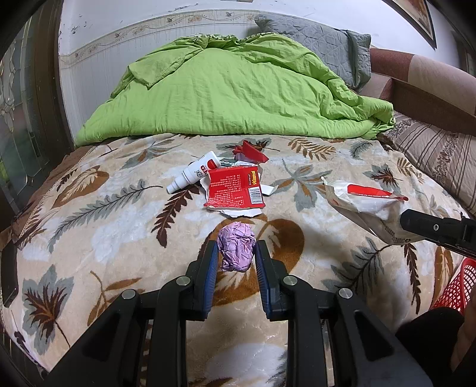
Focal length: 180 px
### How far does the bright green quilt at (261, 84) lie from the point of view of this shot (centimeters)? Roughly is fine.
56 centimeters.

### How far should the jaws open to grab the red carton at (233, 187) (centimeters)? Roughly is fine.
8 centimeters.

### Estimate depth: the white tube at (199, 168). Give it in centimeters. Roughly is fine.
28 centimeters.

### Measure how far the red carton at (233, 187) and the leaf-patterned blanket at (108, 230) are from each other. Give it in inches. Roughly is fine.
8 inches.

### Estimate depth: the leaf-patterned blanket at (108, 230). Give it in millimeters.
217 millimeters.

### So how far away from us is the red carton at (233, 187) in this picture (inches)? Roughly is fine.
11 inches.

